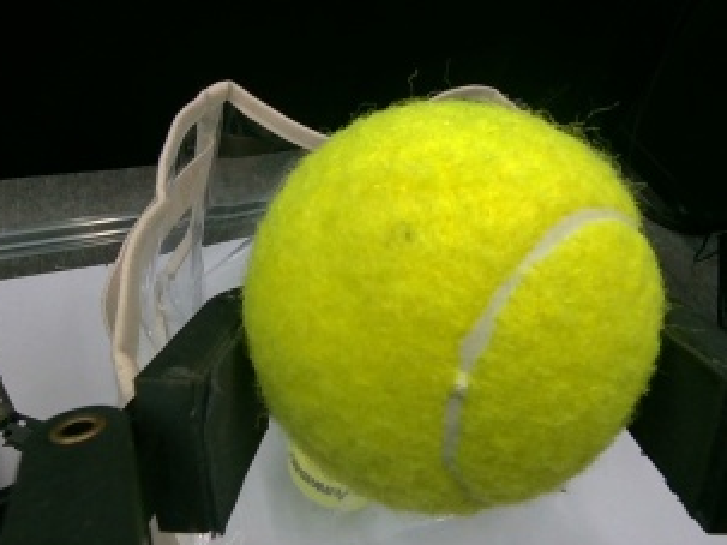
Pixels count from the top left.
(1) Tell me how wide the yellow tennis ball at (452, 298) is.
Solution: 48 mm
(2) what is distance of the yellow tennis ball at (452, 298) to the camera
Solution: 49 mm
